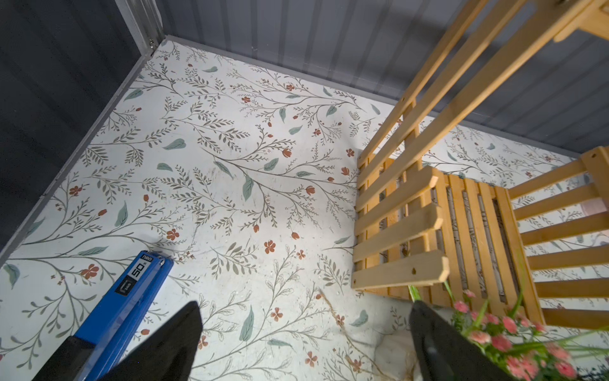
For the jaws to reach the pink plant at <500, 342>, they need to travel 14.1 cm to the right, 7.2 cm down and 2.8 cm forward.
The axial distance from the jaws to the slatted wooden rack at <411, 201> is 11.9 cm.
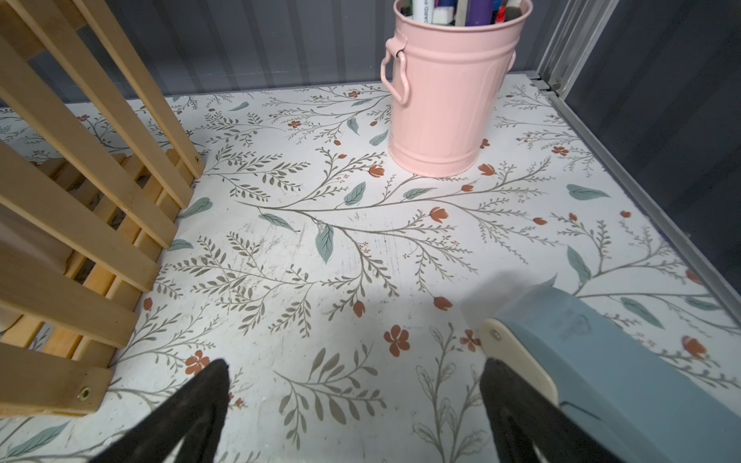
For the jaws to reach the slatted wooden rack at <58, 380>, they need to travel 16.2 cm to the left, 4.1 cm down and 2.6 cm forward.
The axial distance from the jaws to the blue stapler is 0.8 cm.
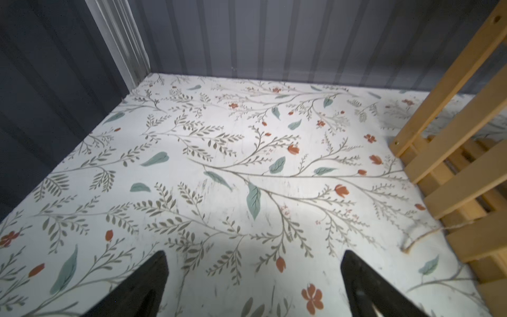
For the jaws to reach the slatted wooden rack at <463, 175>, they need to travel 18.2 cm to the right, 0.6 cm up and 6.8 cm forward.
